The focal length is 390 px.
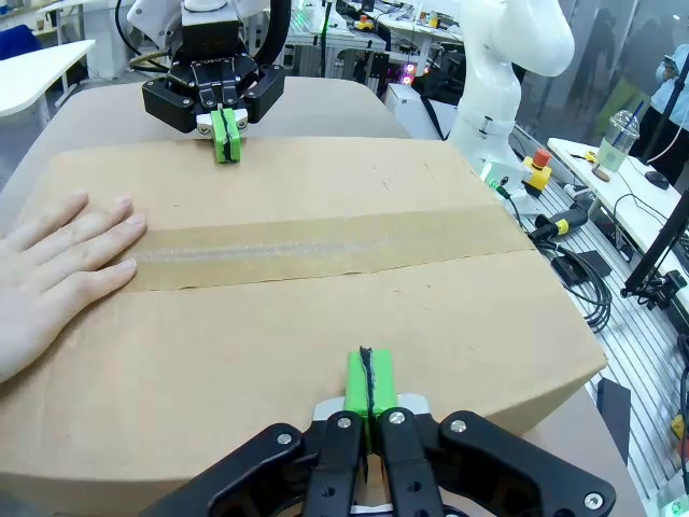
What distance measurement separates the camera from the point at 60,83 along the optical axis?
269.7 centimetres

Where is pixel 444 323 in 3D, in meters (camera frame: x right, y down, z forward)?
(0.053, 0.032, 0.197)

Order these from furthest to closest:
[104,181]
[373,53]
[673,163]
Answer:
[373,53] → [673,163] → [104,181]

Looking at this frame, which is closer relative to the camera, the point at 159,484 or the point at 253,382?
the point at 159,484

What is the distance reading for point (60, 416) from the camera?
0.126 metres

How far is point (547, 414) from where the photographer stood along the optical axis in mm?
207

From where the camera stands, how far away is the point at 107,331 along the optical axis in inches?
6.36

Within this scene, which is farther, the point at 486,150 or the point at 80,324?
the point at 486,150

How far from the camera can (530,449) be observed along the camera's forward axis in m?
0.082

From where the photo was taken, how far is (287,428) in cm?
10.0

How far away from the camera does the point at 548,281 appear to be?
0.758ft

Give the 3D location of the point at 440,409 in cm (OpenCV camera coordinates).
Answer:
(4.3, 6.4, 15.7)

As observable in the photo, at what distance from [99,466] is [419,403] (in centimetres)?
12.5

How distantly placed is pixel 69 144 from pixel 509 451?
61.0 cm

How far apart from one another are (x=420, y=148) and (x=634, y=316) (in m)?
0.593

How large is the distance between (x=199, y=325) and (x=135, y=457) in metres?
0.070

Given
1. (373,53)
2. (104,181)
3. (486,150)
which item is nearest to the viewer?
(104,181)

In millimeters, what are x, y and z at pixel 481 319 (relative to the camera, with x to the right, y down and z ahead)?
(76, 31, 202)

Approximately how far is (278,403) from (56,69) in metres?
1.055

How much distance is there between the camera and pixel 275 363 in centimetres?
16.7

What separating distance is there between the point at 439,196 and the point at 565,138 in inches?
130.14

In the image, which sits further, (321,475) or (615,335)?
(615,335)

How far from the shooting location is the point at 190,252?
8.09 inches
